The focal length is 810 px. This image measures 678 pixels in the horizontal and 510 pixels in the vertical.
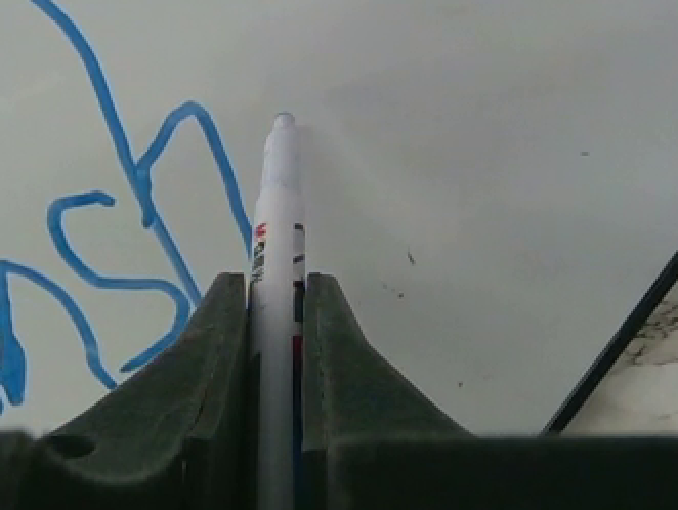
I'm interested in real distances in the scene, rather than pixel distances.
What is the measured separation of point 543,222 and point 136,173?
0.11 meters

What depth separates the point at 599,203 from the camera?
219mm

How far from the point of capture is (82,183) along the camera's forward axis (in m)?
0.19

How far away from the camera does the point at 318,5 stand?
18.3cm

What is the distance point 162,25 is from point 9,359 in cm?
9.7

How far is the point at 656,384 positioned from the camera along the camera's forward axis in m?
0.26

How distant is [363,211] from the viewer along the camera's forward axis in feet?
0.69

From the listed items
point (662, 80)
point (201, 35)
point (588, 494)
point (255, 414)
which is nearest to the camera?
point (588, 494)

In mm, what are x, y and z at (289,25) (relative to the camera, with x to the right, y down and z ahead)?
(-12, -54, 184)

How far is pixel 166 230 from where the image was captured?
20.2 cm

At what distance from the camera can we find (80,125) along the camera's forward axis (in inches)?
7.32

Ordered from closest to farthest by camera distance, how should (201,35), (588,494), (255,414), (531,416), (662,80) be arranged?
(588,494) → (255,414) → (201,35) → (662,80) → (531,416)

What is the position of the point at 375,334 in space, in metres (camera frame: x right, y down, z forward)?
(0.010, 0.022, 0.226)

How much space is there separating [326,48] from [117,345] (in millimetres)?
95

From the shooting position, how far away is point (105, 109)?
18.5 centimetres

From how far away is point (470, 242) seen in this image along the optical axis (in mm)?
218

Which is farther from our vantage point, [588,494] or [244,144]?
[244,144]

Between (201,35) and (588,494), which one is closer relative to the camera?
(588,494)

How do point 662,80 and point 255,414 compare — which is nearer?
point 255,414

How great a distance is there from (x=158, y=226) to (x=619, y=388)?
0.516 ft

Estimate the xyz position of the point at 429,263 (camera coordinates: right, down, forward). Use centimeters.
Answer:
(2.4, 0.2, 21.9)

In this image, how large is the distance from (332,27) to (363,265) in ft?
0.21

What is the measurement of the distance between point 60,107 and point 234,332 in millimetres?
100
